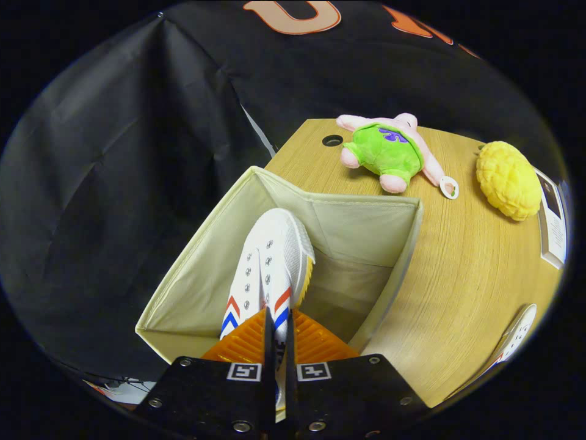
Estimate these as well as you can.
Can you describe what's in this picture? A gripper with orange fingers is over a cream fabric bin holding a white shoe, on a wooden table with a pink and green plush toy and a yellow textured object nearby.
is the plush toy at (387, 150) more distant from the lens than the storage box at (189, 287) Yes
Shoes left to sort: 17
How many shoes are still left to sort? 17 shoes
Length of the straight line joining the plush toy at (387, 150) and the storage box at (189, 287)? 15.2 inches
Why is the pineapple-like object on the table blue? It isn't blue; it is yellow.
What's the depth to the point at (394, 322)? 9.0 inches
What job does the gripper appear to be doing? It seems to be putting a shoe into a fabric bin or taking it out.
Which is farther out, the point at (249, 211) or the point at (195, 94)? The point at (195, 94)
